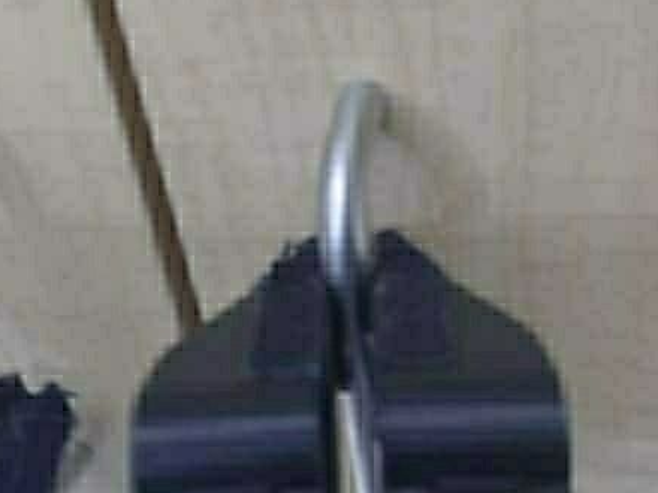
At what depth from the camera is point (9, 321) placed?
182 mm

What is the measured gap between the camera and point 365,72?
12.6cm

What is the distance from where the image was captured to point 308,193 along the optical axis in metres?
0.142

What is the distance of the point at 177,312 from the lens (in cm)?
17.0

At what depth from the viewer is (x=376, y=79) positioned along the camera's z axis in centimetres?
12.7

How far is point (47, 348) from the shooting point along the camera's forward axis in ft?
0.606

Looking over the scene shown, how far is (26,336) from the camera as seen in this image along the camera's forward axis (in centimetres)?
18.3
